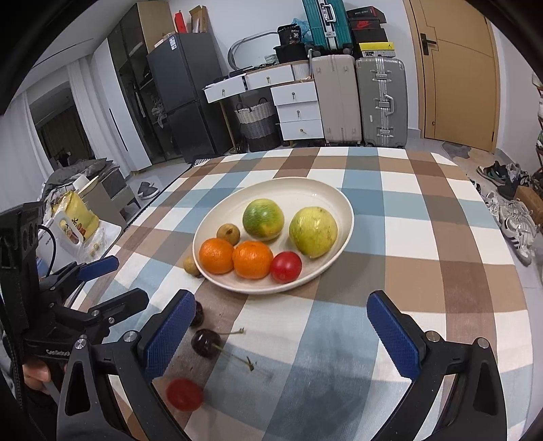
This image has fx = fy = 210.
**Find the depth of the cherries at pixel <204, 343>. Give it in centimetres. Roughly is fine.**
16 centimetres or so.

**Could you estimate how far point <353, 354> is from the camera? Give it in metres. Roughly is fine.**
Its depth is about 0.15 metres.

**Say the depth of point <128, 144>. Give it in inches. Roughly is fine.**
Estimated at 97 inches.

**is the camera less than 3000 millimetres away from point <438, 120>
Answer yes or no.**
yes

